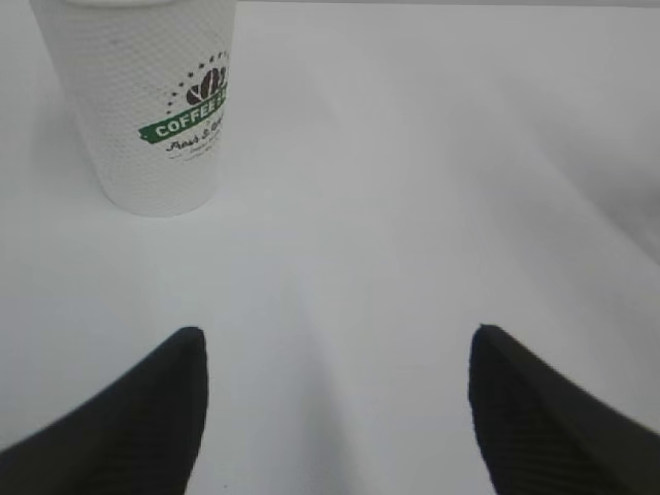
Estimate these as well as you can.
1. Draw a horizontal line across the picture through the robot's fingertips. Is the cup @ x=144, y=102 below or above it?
above
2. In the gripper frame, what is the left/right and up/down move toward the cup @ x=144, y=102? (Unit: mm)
73 millimetres to the left and 49 millimetres up
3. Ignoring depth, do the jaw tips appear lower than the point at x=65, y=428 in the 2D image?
no
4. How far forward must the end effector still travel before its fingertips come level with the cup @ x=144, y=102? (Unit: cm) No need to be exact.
~10 centimetres
